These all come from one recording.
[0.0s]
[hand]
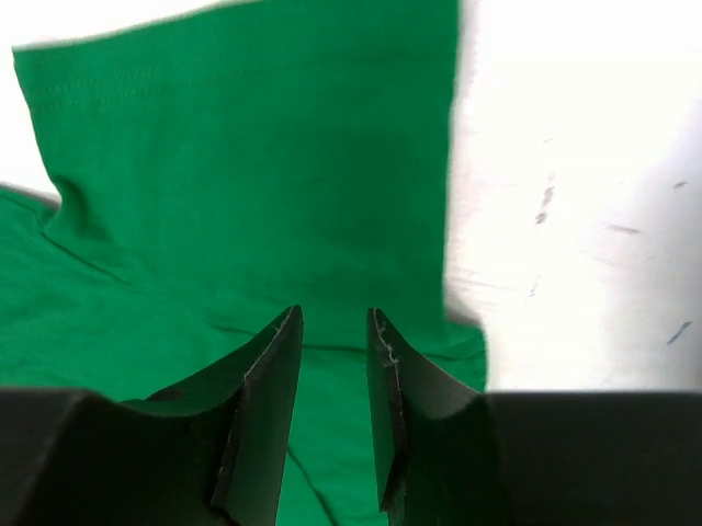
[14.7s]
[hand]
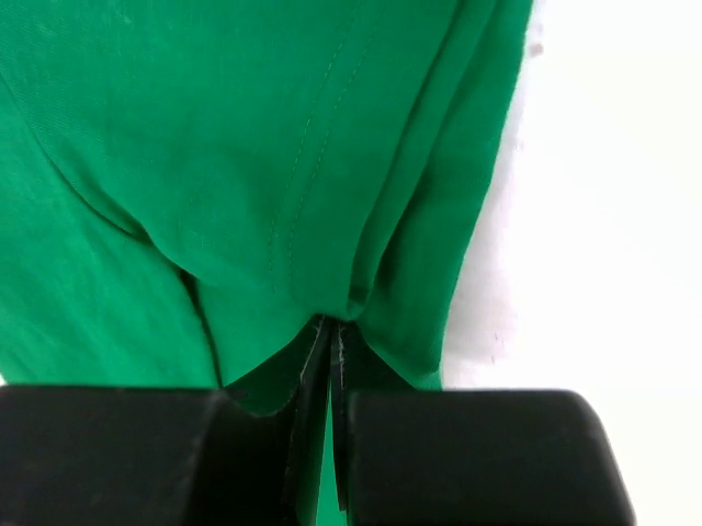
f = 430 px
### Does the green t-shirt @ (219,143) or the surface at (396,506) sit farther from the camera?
The green t-shirt @ (219,143)

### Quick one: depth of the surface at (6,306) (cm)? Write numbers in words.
Nineteen centimetres

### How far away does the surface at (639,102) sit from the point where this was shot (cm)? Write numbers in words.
Ten centimetres

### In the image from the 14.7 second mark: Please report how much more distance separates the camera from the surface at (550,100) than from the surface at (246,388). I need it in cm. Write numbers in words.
Two centimetres

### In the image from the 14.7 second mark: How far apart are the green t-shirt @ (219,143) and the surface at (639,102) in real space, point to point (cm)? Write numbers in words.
Eleven centimetres

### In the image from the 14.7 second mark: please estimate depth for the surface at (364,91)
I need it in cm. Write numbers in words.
Eleven centimetres

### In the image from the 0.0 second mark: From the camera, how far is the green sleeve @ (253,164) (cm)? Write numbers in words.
Eighteen centimetres

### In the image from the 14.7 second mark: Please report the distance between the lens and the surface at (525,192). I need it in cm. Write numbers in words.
Eleven centimetres

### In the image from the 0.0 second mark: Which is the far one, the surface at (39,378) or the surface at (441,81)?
The surface at (39,378)

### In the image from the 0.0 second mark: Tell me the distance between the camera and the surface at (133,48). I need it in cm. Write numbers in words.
Sixteen centimetres

